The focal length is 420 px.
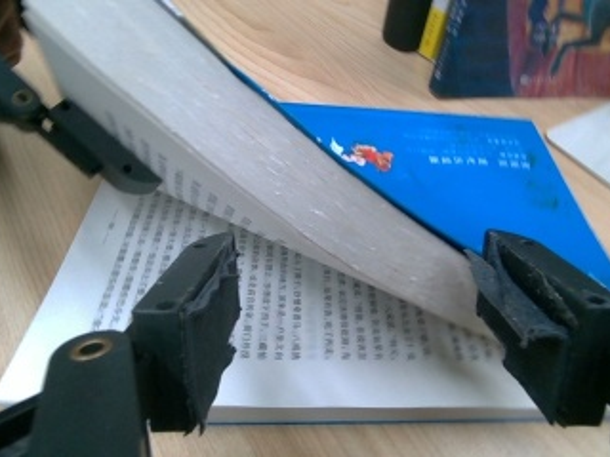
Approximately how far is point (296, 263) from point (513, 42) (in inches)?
9.31

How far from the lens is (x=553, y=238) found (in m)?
0.185

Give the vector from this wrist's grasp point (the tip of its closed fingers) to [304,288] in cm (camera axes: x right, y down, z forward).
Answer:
(-1.5, 2.0, 7.1)

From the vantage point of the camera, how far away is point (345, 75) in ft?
1.047

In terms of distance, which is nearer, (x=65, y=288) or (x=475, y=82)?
(x=65, y=288)

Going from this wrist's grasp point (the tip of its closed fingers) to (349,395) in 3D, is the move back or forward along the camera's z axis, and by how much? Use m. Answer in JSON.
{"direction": "forward", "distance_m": 0.042}

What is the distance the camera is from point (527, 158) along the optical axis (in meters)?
0.219

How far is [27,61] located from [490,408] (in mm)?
361

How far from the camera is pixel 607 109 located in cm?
31.0

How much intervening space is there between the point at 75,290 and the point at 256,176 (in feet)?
0.373

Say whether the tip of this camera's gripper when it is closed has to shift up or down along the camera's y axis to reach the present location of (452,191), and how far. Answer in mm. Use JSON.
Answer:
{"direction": "up", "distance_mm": 25}

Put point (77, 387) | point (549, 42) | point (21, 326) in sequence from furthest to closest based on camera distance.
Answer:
point (549, 42) → point (21, 326) → point (77, 387)

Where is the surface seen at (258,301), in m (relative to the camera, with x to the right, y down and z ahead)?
(-0.020, 0.031, 0.178)

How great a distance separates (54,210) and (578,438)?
264mm

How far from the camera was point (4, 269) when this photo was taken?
196 mm

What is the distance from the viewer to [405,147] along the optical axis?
0.724 feet

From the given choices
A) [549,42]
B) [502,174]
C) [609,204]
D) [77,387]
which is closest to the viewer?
[77,387]

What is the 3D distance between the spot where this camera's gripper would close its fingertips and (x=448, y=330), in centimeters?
8.3

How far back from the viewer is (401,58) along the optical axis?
342mm

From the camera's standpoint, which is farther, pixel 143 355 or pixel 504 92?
pixel 504 92

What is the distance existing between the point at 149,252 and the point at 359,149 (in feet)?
0.384

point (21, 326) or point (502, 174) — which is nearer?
point (21, 326)

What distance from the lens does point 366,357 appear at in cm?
16.4

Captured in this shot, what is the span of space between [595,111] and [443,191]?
0.203 meters

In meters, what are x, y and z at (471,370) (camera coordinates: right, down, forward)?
(0.066, 0.056, 0.160)

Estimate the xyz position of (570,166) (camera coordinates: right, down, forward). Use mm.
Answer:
(178, -41, 267)

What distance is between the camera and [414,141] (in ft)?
0.735
